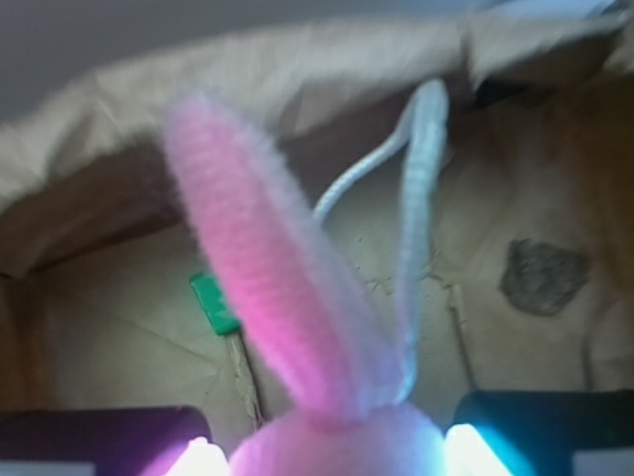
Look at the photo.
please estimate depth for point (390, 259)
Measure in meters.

0.216 meters

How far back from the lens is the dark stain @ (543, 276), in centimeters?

19.2 centimeters

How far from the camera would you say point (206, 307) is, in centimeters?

20.0 centimeters

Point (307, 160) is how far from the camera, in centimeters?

22.1 centimeters

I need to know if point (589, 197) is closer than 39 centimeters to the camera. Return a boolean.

true

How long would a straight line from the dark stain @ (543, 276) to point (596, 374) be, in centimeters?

5.3 centimeters

